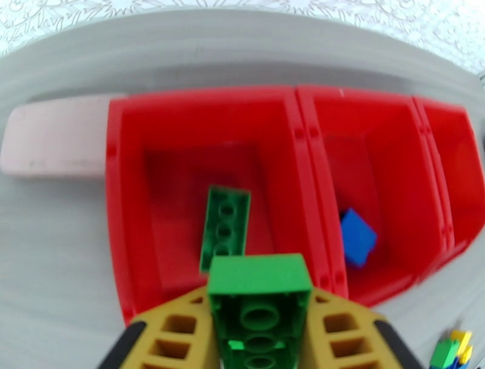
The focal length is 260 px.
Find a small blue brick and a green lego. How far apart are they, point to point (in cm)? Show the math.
Small blue brick: at (359, 237), depth ≈ 19.1 cm
Green lego: at (228, 204), depth ≈ 18.3 cm
Gap in the image plane ≈ 11.0 cm
Depth gap = 19.1 - 18.3 = 0.8 cm
Distance = sqrt(gap in the image plane^2 + depth gap^2) = sqrt(11.0^2 + 0.8^2) = 11.0 cm
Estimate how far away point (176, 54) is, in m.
0.232
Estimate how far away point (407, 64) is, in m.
0.314
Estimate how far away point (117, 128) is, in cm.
12.7
